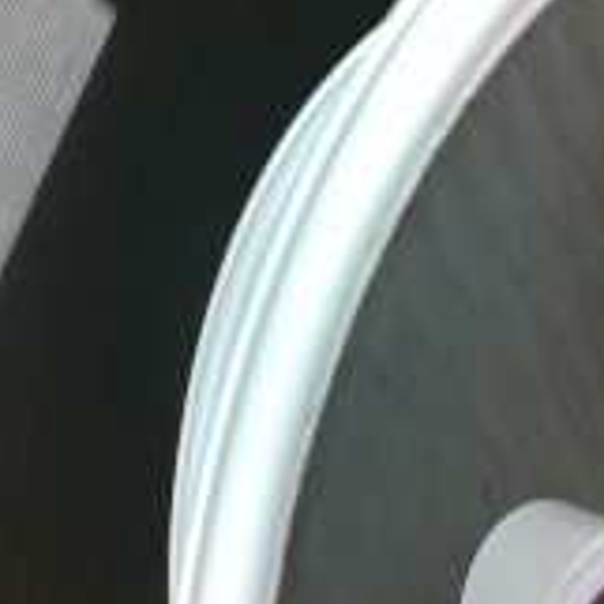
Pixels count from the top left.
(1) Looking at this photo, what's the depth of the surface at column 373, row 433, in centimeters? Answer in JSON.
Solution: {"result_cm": 18.3}
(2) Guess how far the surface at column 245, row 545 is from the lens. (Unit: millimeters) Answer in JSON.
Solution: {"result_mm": 174}
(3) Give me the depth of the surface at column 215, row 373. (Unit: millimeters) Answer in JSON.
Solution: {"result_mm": 325}
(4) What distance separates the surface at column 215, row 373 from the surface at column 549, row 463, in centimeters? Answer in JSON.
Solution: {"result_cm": 15.7}
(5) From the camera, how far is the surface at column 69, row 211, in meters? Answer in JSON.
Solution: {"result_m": 0.344}
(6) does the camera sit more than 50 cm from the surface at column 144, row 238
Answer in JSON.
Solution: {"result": false}
